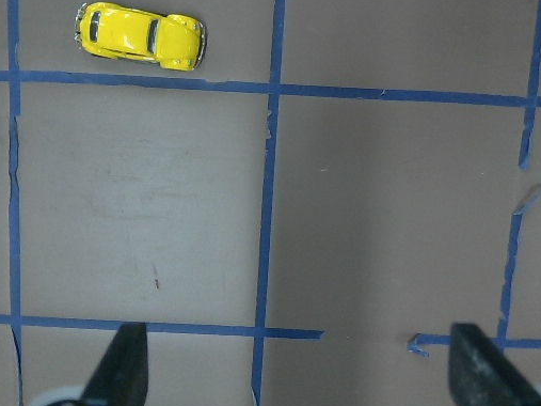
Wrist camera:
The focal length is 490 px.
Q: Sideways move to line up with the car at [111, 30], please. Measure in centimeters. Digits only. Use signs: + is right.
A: -13.6
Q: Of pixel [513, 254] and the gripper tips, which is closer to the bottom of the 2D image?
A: the gripper tips
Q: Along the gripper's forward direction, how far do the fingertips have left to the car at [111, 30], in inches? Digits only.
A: 10.7
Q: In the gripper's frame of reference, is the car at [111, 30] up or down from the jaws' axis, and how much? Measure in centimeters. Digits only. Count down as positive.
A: -13.5
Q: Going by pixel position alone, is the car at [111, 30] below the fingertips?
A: no
